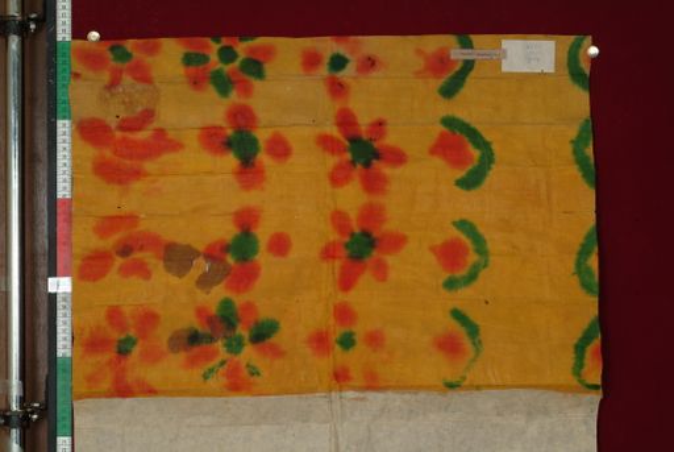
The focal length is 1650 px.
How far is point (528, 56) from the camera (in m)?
2.088
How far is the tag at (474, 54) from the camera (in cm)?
208.9
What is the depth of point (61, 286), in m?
2.087
